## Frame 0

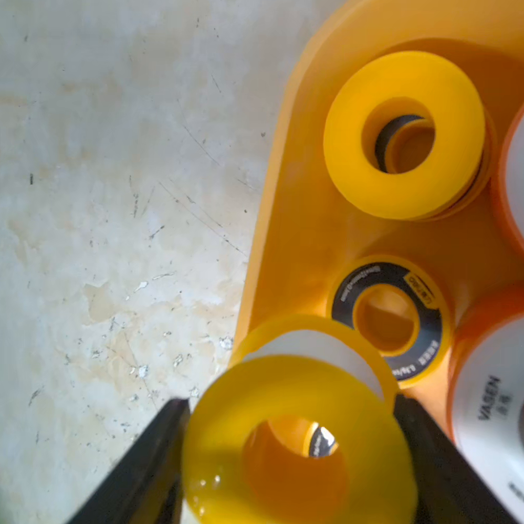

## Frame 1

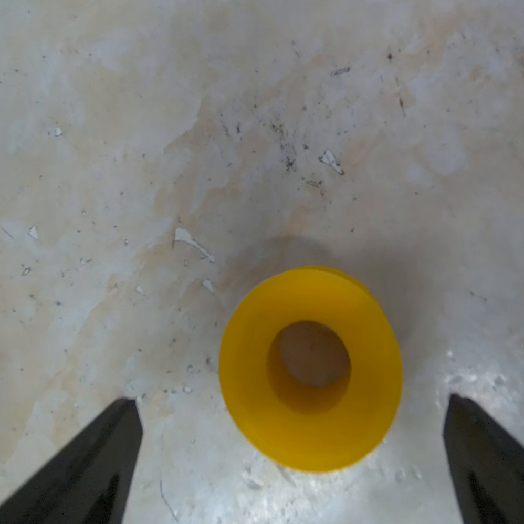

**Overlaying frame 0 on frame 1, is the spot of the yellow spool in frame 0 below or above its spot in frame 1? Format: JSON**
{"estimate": "above"}

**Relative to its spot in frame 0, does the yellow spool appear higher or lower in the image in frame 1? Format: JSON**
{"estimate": "lower"}

